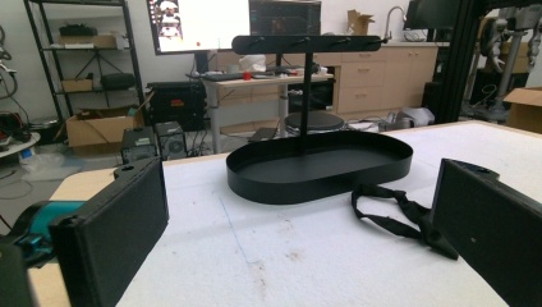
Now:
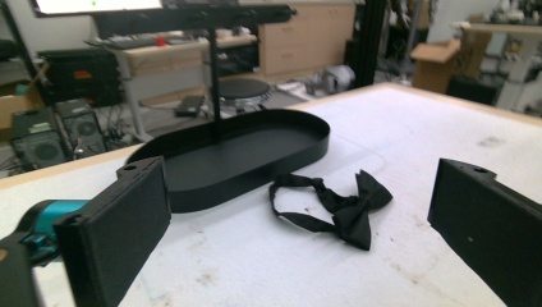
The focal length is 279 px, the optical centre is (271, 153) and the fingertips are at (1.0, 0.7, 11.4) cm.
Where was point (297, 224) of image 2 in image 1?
[380, 225]
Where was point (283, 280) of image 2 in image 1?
[366, 269]
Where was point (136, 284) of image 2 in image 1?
[233, 250]
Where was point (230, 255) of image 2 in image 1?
[315, 242]
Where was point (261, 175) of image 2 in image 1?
[343, 184]
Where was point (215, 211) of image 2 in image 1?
[300, 207]
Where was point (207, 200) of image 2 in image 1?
[293, 197]
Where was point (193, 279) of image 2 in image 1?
[282, 254]
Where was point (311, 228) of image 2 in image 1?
[394, 231]
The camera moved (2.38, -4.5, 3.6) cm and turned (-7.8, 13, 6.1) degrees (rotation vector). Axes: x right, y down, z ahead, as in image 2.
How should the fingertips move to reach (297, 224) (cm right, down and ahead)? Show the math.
Same point in image 1: (380, 225)
Lens distortion: small
Without the rotation = (380, 225) rotated by (7.8, -13, -6.1) degrees = (315, 175)
Shift in y = 175 - 224 = -49 px
Pixels from centre = 175 - 153 = 22 px
Depth = (focal length · move down - pixels from centre · move ahead) / shift = (279 · (-4.5) - 22 · 3.6) / (-49) = (-1255.5 - 79.2) / (-49) = -1334.7 / (-49) = 27.2 cm
Right of the camera = (x - centre x) · depth / focal length = (297 - 271) · 27.2 / 279 = 2.5 cm
Down from the camera = (y - centre y) · depth / focal length = (224 - 153) · 27.2 / 279 = 6.9 cm
From the fingertips = (right, down, depth) - fingertips = (2.5, 6.9, 27.2) - (1.0, 0.7, 11.4) = (1.5, 6.2, 15.8) cm
Would the fingertips close on that exact spot? no
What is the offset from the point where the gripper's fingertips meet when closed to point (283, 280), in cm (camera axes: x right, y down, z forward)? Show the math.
Same point in image 1: (366, 269)
Lens distortion: small
Without the rotation = (366, 269) rotated by (7.8, -13, -6.1) degrees = (306, 215)
Shift in y = 215 - 280 = -65 px
Pixels from centre = 215 - 153 = 62 px
Depth = (focal length · move down - pixels from centre · move ahead) / shift = (279 · (-4.5) - 62 · 3.6) / (-65) = (-1255.5 - 223.2) / (-65) = -1478.7 / (-65) = 22.7 cm
Right of the camera = (x - centre x) · depth / focal length = (283 - 271) · 22.7 / 279 = 1.0 cm
Down from the camera = (y - centre y) · depth / focal length = (280 - 153) · 22.7 / 279 = 10.3 cm
From the fingertips = (right, down, depth) - fingertips = (1.0, 10.3, 22.7) - (1.0, 0.7, 11.4) = (0.0, 9.6, 11.3) cm
Would the fingertips close on that exact spot? no
